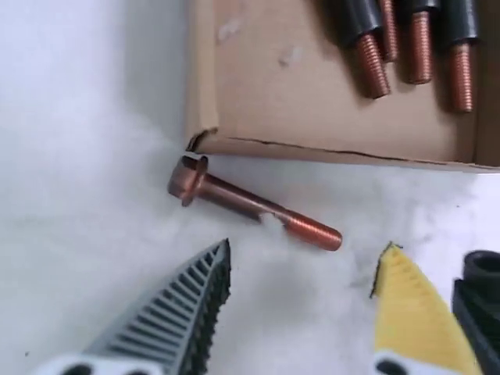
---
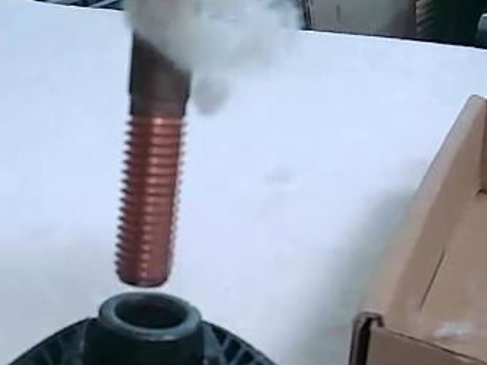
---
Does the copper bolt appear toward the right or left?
left
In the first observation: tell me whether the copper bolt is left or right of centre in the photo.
right
